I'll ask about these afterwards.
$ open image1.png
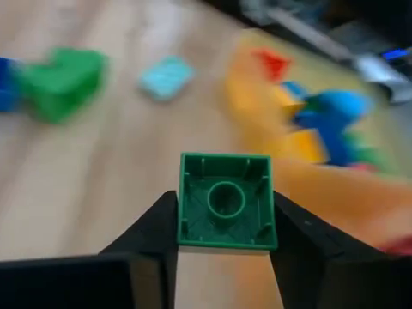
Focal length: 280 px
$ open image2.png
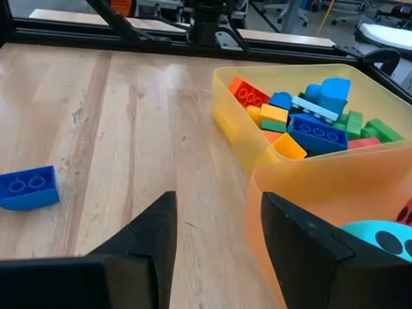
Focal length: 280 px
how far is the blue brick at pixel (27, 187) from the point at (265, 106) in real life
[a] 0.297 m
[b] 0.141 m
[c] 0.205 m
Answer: [a] 0.297 m
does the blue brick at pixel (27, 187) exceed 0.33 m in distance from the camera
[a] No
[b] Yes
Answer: [a] No
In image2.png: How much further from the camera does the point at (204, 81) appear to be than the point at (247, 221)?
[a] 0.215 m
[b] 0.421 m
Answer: [a] 0.215 m
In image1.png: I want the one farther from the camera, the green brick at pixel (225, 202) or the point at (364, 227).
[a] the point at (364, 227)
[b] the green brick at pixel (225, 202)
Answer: [a] the point at (364, 227)
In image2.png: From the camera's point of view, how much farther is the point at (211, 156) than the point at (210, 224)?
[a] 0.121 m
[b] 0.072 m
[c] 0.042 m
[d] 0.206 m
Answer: [b] 0.072 m
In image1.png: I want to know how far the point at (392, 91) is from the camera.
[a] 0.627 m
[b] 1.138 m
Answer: [a] 0.627 m
